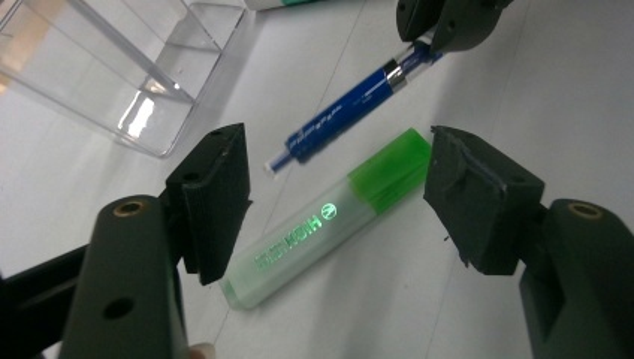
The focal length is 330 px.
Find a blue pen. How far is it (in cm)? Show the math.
Location: (386, 81)
Endpoints: (268, 170), (429, 48)
Size in the image = sqrt((429 - 268)^2 + (170 - 48)^2) = 202 px
True size ≈ 7.4 cm
Depth = focal length * true size / size in the image = 330 * 7.4 / 202 = 12.1 cm
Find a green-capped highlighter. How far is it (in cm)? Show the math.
Location: (274, 259)
Endpoints: (313, 202), (342, 242)
Size in the image = sqrt((342 - 313)^2 + (242 - 202)^2) = 49 px
True size ≈ 2.3 cm
Depth = focal length * true size / size in the image = 330 * 2.3 / 49 = 15.5 cm
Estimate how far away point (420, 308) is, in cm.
14.0
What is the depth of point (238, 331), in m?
0.16
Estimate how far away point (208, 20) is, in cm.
24.3
